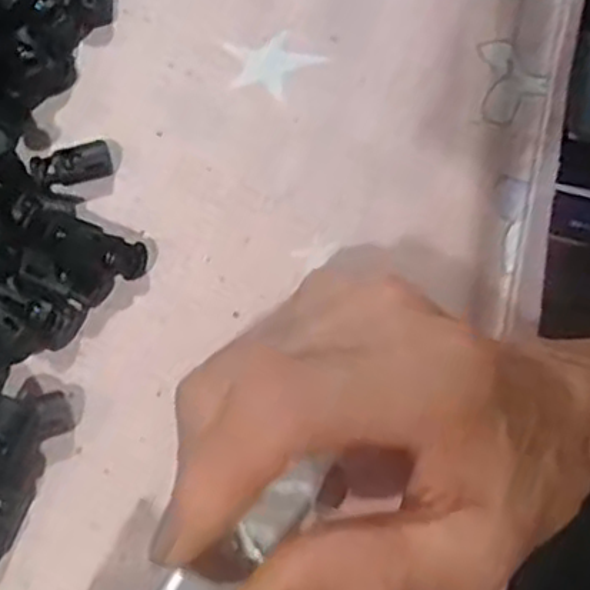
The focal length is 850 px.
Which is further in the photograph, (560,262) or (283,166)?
(560,262)

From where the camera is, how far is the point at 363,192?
11.93 inches

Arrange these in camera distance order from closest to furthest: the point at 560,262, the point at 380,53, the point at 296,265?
the point at 296,265
the point at 380,53
the point at 560,262

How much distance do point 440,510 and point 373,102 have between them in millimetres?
164

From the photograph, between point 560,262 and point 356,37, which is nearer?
point 356,37

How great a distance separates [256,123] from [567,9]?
5.97 inches

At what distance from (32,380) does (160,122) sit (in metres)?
0.102

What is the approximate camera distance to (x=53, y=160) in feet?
0.941

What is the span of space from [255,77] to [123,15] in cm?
5.8

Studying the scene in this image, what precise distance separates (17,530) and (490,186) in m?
0.198

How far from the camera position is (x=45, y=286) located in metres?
0.269

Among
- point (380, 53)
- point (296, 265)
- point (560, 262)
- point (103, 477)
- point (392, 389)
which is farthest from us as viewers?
point (560, 262)

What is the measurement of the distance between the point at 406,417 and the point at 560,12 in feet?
0.779

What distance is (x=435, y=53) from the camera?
0.327 metres

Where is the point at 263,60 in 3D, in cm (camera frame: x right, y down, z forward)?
(-1.2, -9.0, 31.9)

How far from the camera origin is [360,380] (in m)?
0.188

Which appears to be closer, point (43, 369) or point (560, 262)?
point (43, 369)

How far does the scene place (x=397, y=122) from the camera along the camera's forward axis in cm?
31.2

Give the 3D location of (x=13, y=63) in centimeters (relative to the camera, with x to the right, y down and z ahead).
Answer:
(-9.9, -8.1, 28.7)

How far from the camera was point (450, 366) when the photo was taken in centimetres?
19.1

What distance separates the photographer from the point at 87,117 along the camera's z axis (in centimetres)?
30.2

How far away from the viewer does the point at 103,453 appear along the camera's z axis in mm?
267

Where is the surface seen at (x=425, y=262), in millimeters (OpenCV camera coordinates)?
(45, -12, 298)
